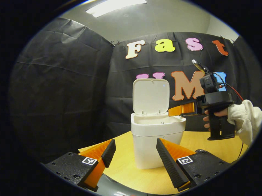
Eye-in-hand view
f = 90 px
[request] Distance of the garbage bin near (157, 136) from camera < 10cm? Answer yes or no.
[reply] no
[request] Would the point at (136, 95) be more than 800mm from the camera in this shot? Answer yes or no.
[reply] no
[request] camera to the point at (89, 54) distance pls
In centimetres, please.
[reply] 69cm
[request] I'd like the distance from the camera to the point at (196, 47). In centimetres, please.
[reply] 54cm
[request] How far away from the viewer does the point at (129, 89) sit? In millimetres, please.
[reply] 946mm
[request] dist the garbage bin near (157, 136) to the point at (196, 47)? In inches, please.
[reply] 39in
